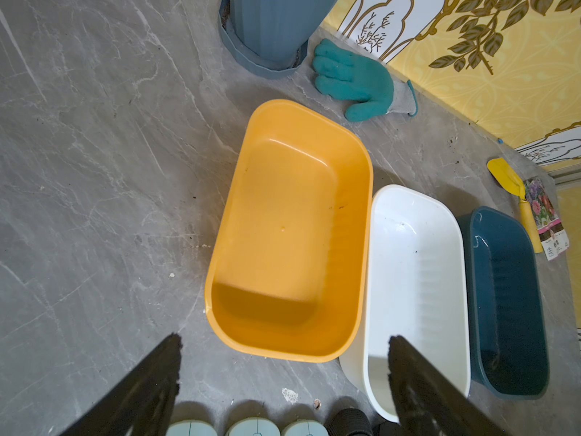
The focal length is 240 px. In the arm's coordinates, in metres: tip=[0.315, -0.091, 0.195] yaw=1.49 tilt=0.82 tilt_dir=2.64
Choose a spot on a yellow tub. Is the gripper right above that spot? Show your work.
Yellow tub: at (287, 268)
Going straight down, the gripper lands at: (222, 312)
Offset right in the picture ~ 0.086 m
Offset up in the picture ~ 0.037 m
Picture right, in the arm's axes = (cos(yaw), sin(yaw)) = (cos(1.49), sin(1.49)) = (0.081, 0.997)
Picture up, in the arm's axes = (-sin(yaw), cos(yaw)) = (-0.997, 0.081)
Move = offset right * picture right + offset up * picture up = 0.086 * (0.081, 0.997) + 0.037 * (-0.997, 0.081) = (-0.030, 0.089) m
Target = tip + move = (0.315, -0.091) + (-0.030, 0.089) = (0.285, -0.002) m
Distance to move = sqrt((-0.030)**2 + 0.089**2) = 0.094 m
Lined up (within 0.02 m)? 0.094 >= 0.02, so no
